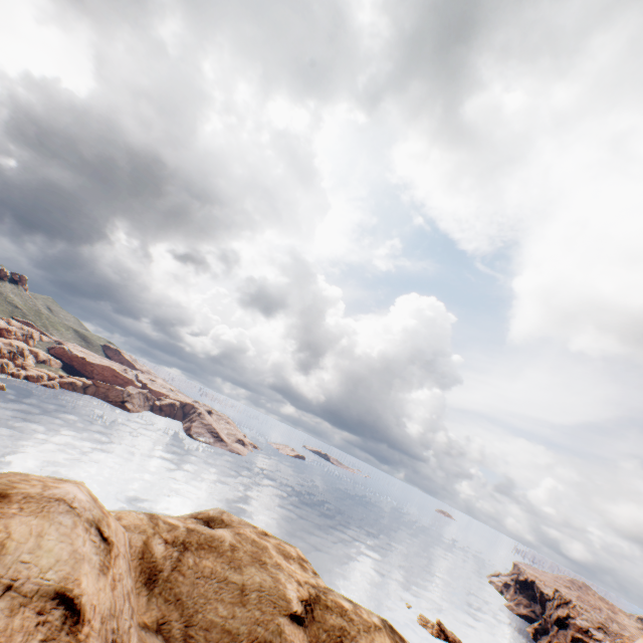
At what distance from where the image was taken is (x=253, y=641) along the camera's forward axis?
377 cm

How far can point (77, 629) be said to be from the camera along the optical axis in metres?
2.38

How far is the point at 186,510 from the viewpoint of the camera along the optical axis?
2876 inches

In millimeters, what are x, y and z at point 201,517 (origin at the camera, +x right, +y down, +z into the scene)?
(-2510, 4107, 6723)

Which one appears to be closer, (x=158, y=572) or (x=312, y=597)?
(x=158, y=572)

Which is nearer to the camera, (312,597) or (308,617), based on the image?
(308,617)

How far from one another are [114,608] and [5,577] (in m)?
1.02

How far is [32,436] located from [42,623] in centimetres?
10047

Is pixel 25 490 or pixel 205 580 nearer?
pixel 25 490

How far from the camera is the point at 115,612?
2.87 metres

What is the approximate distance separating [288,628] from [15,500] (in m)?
3.44

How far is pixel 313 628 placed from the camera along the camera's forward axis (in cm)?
428

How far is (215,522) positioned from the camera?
653 cm

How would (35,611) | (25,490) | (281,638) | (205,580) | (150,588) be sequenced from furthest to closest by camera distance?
1. (205,580)
2. (150,588)
3. (281,638)
4. (25,490)
5. (35,611)

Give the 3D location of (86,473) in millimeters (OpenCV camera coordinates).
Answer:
(-50440, 32726, 69125)

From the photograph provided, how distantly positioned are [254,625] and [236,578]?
2.93ft

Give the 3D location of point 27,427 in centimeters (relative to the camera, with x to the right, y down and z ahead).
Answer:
(-7135, 2574, 7806)

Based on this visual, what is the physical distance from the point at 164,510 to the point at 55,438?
35.6m

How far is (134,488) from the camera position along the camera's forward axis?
7212 centimetres

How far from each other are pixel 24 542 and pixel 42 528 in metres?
0.20

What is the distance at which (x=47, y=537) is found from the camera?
2781mm

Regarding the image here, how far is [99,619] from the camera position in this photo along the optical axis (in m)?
2.64

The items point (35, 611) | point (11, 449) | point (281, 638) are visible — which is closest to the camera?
point (35, 611)
